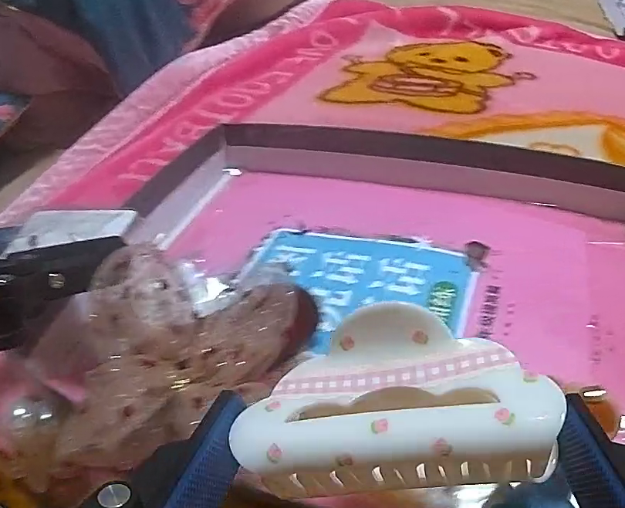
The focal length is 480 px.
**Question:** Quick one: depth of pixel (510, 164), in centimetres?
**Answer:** approx. 26.6 centimetres

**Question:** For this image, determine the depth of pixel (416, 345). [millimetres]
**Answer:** approx. 106 millimetres

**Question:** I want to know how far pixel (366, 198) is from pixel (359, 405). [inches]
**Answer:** approx. 8.4 inches

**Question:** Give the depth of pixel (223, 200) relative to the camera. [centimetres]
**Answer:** approx. 32.6 centimetres

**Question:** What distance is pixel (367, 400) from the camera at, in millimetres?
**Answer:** approx. 101 millimetres

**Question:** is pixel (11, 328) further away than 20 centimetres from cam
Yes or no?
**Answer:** no

